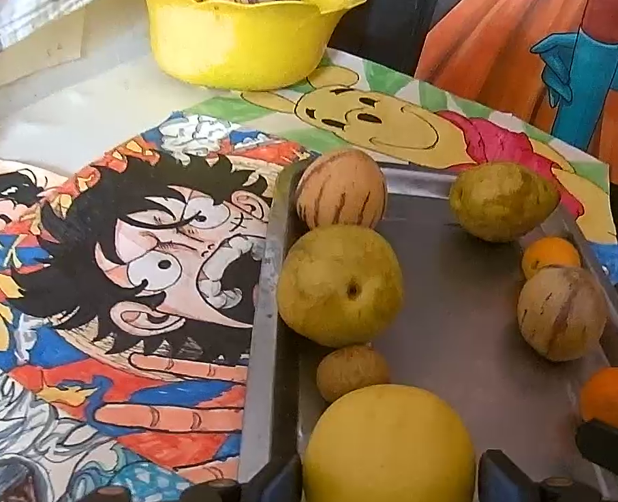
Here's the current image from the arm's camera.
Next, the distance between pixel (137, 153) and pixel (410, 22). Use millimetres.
Approximately 552 millimetres
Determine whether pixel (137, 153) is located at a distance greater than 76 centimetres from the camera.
Nope
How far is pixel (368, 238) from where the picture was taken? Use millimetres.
Approximately 208 millimetres
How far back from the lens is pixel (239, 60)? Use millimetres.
Approximately 417 millimetres
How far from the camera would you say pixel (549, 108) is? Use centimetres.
Approximately 71.0 centimetres
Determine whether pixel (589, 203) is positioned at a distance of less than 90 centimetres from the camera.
Yep
